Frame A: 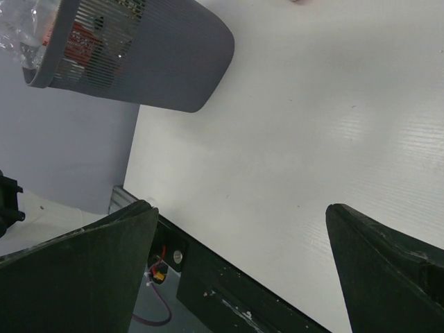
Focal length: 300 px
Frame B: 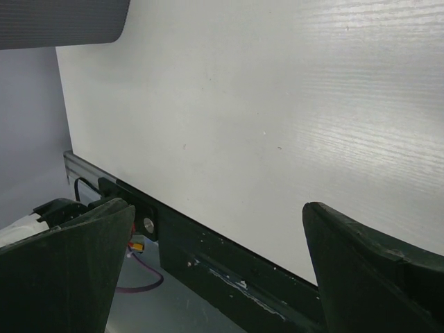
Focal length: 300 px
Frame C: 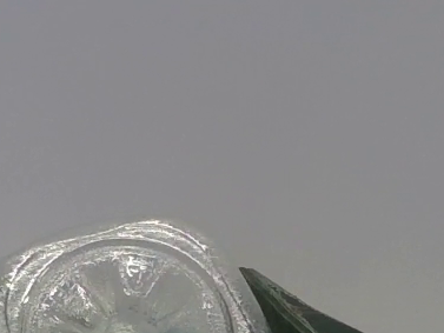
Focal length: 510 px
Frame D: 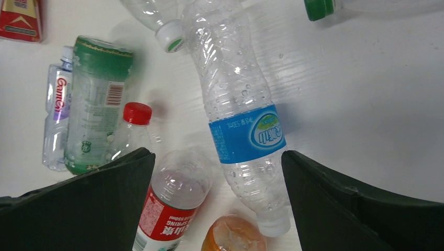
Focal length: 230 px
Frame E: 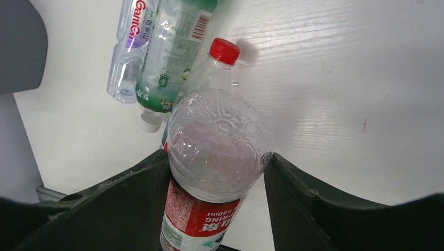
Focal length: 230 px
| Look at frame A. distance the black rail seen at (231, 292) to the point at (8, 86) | 25.8 inches |
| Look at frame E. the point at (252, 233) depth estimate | 13.6 inches |
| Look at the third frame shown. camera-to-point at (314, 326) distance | 3.8 inches |
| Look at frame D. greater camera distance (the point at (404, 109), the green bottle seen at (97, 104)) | the green bottle seen at (97, 104) |
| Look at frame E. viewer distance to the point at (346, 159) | 9.9 inches |
